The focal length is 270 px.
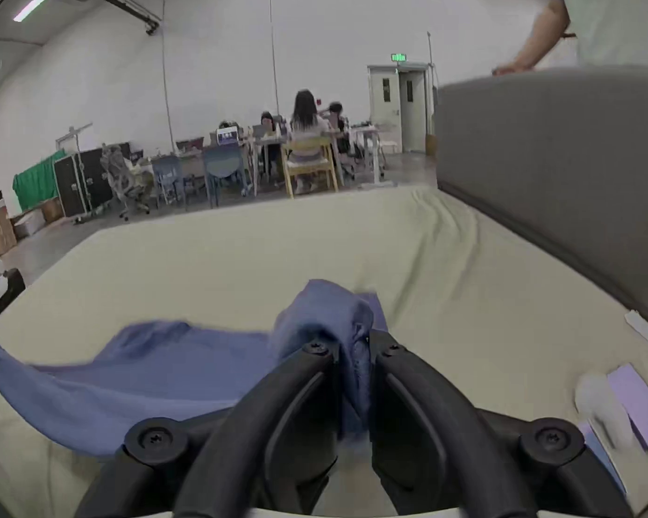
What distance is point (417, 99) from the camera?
5354mm

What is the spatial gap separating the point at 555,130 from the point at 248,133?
426.3 cm

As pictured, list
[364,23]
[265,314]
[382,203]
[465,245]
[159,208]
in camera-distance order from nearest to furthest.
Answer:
[265,314] → [465,245] → [382,203] → [159,208] → [364,23]

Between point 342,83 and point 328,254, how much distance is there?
220.49 inches

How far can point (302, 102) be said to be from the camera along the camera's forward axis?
7.730 feet

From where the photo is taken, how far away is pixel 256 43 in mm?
4285

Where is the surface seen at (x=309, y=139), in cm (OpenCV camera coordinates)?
(-17.1, -123.6, 257.6)

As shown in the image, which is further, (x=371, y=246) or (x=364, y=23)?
(x=364, y=23)

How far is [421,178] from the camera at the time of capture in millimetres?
3648

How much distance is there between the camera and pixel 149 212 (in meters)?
3.489

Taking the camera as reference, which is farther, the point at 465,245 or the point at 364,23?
the point at 364,23

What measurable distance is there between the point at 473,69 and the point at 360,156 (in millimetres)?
4060

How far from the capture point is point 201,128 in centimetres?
503.1

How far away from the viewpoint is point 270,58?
448.8 cm

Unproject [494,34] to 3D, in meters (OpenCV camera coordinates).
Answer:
(4.454, -5.904, 4.255)

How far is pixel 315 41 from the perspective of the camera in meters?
4.381

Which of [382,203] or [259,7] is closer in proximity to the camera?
[382,203]

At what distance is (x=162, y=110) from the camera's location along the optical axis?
15.473 feet

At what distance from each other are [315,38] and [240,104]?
2162 mm

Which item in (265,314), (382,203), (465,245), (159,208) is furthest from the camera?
(159,208)

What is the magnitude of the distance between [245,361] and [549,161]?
0.829 meters

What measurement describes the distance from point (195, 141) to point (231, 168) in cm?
137.0

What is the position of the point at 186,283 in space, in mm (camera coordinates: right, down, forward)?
(-379, 75, 679)
